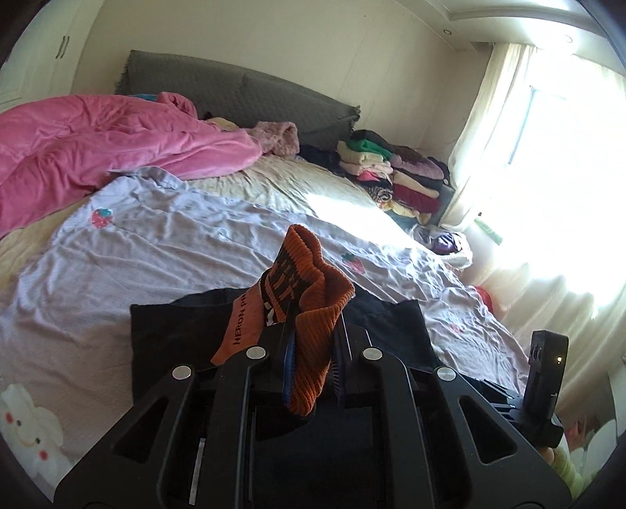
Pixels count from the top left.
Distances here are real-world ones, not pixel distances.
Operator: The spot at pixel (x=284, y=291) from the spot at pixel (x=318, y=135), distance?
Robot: Approximately 205.1 centimeters.
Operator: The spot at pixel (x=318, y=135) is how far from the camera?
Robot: Somewhere near 191.6 centimeters.
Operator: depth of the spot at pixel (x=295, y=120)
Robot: 180.8 centimeters.
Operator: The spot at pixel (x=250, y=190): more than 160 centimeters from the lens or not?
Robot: no
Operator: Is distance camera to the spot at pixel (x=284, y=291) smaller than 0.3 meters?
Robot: yes
